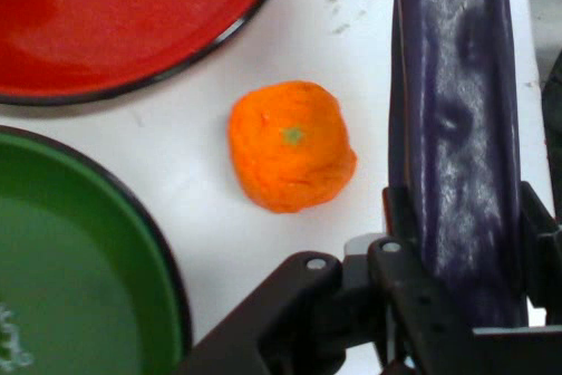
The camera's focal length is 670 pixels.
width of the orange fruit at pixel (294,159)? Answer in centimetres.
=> The orange fruit at pixel (294,159) is approximately 5.2 centimetres in width.
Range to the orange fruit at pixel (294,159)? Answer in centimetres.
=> In this image, the depth of the orange fruit at pixel (294,159) is roughly 29.0 centimetres.
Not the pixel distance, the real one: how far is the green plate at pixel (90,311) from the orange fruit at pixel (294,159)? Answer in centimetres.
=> The real-world distance between the green plate at pixel (90,311) and the orange fruit at pixel (294,159) is approximately 12.2 centimetres.
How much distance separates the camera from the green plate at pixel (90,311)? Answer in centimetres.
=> The green plate at pixel (90,311) lies at roughly 31.5 centimetres from the camera.
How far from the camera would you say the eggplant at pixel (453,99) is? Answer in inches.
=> Seen from the camera, the eggplant at pixel (453,99) lies at a depth of 6.9 inches.
